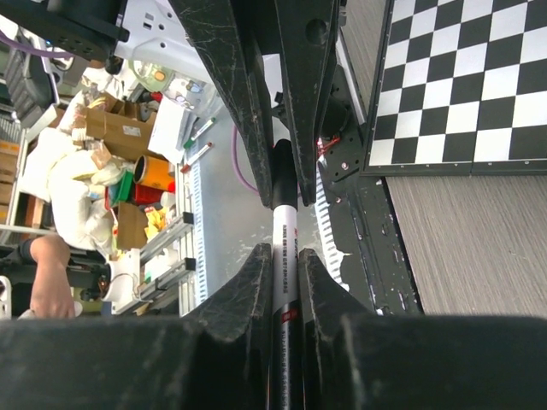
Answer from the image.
what is distance of pixel (x=442, y=216) to the camera
In cm, please.

Roughly 43.5 cm.

what is distance of pixel (x=429, y=247) to the camera
In cm, please.

Roughly 44.0 cm.

what is distance of pixel (x=115, y=311) to the camera
In cm, please.

Roughly 100.9 cm.

